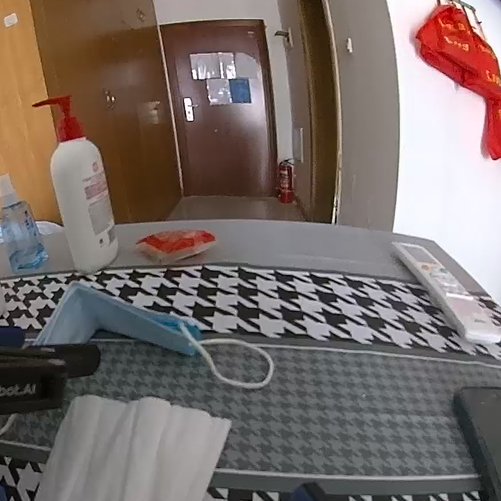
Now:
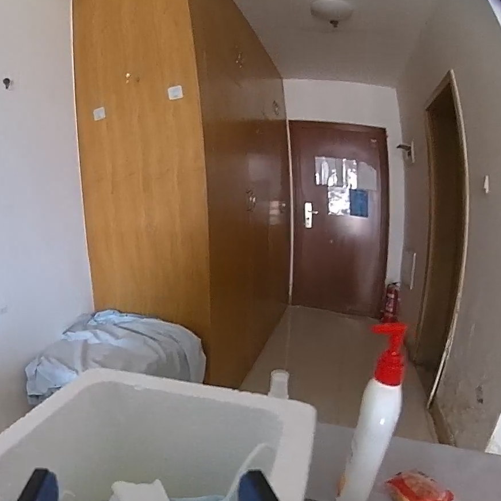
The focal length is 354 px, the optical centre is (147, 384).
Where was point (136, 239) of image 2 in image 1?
out of view
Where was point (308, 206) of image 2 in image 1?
[187, 101]
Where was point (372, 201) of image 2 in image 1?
[254, 87]
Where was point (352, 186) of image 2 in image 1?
[232, 76]
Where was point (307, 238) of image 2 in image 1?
[190, 132]
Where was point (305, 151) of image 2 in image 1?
[179, 52]
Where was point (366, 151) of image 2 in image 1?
[243, 43]
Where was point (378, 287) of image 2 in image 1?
[271, 166]
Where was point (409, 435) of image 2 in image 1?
hidden
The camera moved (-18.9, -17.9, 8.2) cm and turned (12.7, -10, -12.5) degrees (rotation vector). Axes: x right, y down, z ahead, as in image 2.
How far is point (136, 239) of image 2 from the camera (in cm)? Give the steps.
Same point in image 1: out of view, so can't triangulate
Estimated depth ≈ 139.5 cm
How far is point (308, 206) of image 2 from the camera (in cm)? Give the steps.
Same point in image 1: (187, 101)
Lens distortion: too large to triangulate
Estimated depth ≈ 296.6 cm
